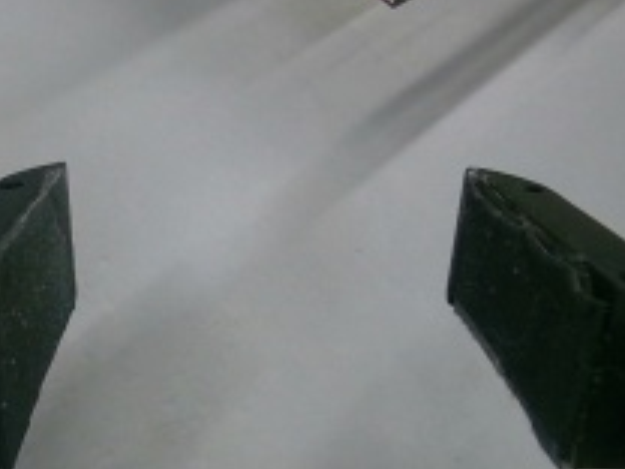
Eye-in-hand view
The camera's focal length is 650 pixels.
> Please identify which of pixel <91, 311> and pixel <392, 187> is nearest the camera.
pixel <91, 311>
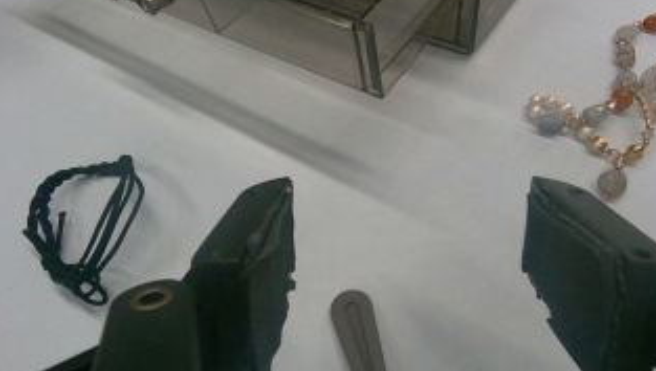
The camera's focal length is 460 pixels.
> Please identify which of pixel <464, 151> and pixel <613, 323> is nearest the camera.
pixel <613, 323>
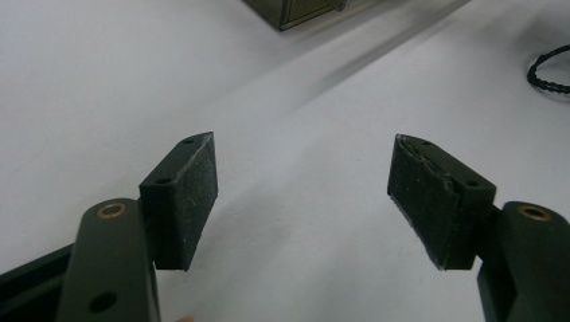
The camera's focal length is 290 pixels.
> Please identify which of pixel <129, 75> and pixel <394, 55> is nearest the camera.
pixel <129, 75>
